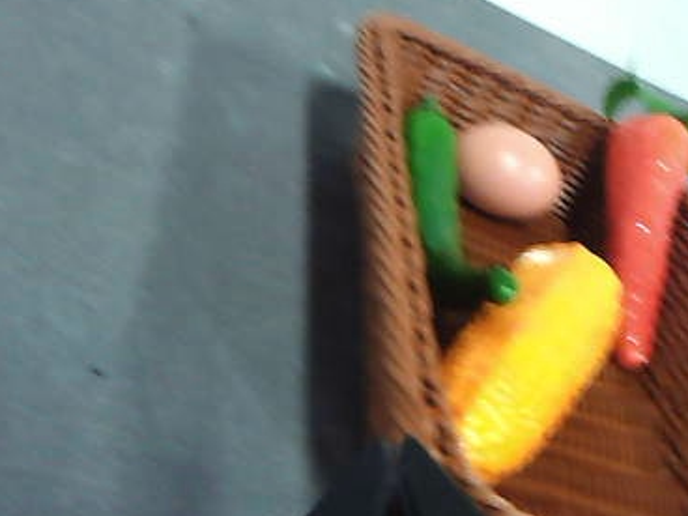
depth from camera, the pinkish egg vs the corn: farther
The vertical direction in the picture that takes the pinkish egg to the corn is down.
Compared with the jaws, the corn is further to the right in the image.
